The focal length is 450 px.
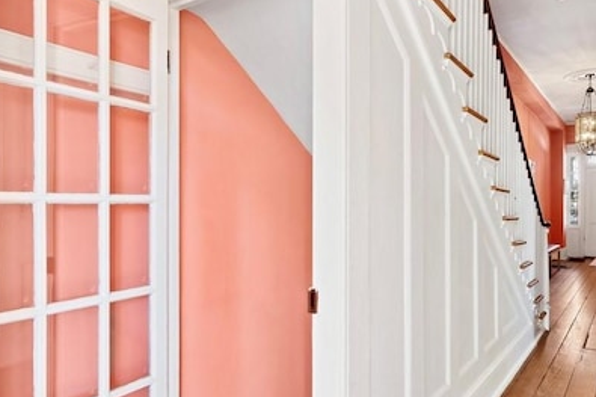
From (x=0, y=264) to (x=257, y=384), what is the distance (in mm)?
1207

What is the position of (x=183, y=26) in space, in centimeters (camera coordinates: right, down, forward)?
(-51, -79, 218)

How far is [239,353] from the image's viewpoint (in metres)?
2.26

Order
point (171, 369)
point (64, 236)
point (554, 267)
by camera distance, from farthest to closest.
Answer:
point (554, 267) → point (171, 369) → point (64, 236)

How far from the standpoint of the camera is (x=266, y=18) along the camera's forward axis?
1987 millimetres

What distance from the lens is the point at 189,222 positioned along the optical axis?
225 cm

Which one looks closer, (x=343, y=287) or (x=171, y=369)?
(x=343, y=287)

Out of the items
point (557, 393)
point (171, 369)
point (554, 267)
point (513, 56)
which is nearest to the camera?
point (171, 369)

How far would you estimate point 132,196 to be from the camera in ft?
6.32

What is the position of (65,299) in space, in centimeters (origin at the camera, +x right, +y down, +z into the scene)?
(-82, 36, 173)

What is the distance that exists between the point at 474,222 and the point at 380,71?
1.11 m

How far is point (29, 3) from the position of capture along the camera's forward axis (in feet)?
5.38

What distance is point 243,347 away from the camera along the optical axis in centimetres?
225

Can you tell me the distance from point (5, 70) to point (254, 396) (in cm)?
167

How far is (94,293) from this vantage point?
1805 mm

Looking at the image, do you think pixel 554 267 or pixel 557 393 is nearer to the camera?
pixel 557 393

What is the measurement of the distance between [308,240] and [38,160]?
1.08 meters

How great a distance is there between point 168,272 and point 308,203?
69cm

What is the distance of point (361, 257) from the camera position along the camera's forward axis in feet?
4.61

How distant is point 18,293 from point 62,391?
41cm

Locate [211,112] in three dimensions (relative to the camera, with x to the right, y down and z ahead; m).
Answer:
(-0.39, -0.41, 2.24)

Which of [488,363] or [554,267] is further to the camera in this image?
[554,267]

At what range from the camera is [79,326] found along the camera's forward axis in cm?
178
